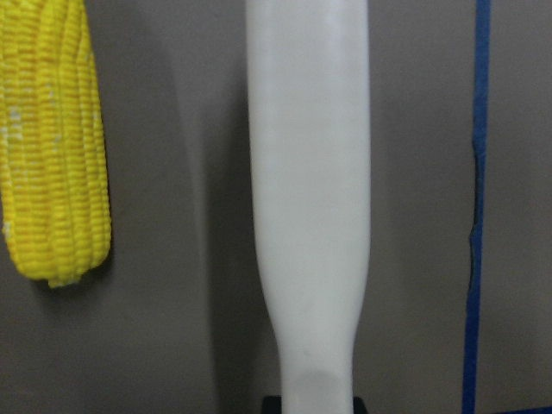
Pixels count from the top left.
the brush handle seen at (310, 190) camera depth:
0.111 m.
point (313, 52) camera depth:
0.107 m.
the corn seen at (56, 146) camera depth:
0.195 m.
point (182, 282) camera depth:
0.259 m.
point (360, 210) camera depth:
0.115 m.
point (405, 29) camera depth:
0.247 m.
